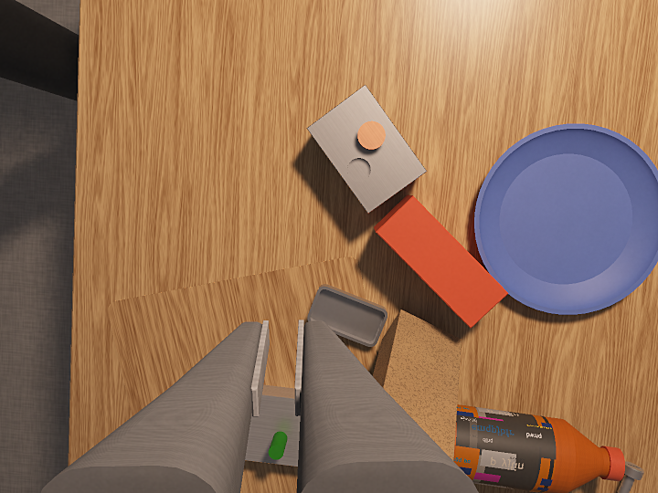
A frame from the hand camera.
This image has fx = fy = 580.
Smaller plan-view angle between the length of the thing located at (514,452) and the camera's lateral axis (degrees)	7
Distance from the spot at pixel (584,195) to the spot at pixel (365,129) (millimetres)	224
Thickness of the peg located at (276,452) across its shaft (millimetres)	14
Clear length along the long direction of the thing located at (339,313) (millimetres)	67
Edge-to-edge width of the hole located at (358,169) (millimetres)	21
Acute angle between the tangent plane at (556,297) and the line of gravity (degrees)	60
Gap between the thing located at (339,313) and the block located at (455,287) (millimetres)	48
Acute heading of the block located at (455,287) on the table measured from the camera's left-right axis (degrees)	45
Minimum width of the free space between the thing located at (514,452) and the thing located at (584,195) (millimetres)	98
